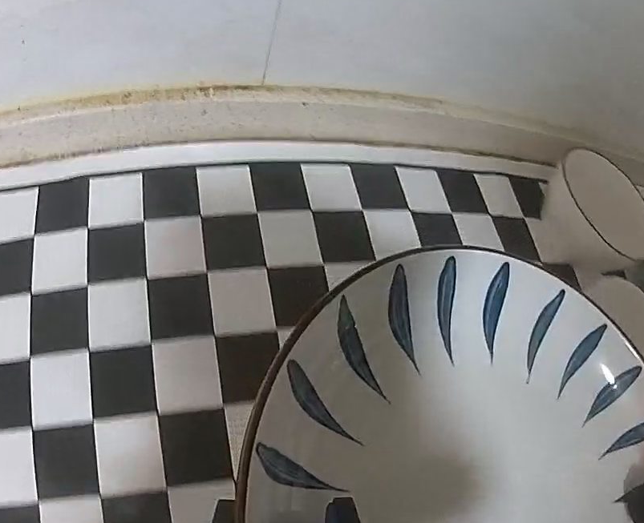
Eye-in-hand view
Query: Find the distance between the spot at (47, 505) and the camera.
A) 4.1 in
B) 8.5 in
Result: B
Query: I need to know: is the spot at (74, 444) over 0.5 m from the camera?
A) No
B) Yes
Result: A
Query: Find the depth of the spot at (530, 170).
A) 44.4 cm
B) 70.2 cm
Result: A
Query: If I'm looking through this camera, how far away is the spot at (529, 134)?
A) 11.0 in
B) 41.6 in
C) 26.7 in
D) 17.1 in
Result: D
